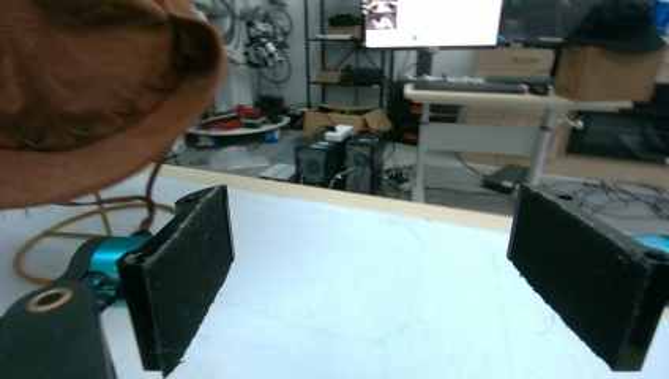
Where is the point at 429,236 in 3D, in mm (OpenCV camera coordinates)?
(108, 52, 384)

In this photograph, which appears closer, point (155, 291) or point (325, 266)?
point (155, 291)

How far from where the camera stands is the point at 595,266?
2.74 inches

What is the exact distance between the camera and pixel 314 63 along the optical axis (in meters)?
3.389

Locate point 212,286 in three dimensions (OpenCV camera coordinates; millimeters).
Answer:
(-31, 24, 86)

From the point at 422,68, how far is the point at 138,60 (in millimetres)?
1691

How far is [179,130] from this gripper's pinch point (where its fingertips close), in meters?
0.187

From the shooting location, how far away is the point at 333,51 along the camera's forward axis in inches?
129.86

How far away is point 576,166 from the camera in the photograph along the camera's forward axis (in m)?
2.385

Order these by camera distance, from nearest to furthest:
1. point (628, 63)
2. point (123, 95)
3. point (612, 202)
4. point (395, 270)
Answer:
point (123, 95) → point (395, 270) → point (628, 63) → point (612, 202)

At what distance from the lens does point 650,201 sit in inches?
82.08

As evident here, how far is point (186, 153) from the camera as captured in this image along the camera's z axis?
100.73 inches

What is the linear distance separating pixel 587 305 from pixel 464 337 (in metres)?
0.208

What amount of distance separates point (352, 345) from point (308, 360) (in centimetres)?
3.4

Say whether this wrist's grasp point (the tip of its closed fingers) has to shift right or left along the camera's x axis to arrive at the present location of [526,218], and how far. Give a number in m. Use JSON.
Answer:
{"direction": "right", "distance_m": 0.043}

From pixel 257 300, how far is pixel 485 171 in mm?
2492

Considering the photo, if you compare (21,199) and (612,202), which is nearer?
(21,199)

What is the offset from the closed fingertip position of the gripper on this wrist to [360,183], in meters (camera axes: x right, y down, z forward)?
(0.136, -0.041, 1.740)

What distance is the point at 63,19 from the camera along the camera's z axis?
0.256 metres

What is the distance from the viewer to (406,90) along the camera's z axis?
1.441 m

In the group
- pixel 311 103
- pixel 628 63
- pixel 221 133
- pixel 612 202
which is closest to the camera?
pixel 628 63

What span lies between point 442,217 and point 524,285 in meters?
0.135

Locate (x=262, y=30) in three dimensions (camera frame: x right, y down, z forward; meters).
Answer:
(-0.627, -1.405, 3.013)

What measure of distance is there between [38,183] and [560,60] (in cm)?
162.5

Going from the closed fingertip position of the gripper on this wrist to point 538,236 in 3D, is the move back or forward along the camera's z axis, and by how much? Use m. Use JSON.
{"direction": "back", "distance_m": 0.025}

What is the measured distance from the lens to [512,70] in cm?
231.6

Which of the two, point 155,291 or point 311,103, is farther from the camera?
point 311,103
